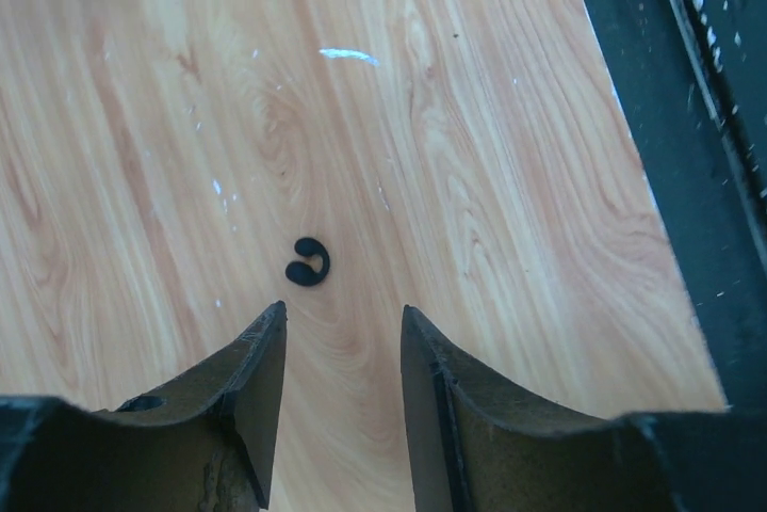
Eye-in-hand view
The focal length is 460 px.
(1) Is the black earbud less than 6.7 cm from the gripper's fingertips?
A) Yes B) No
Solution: B
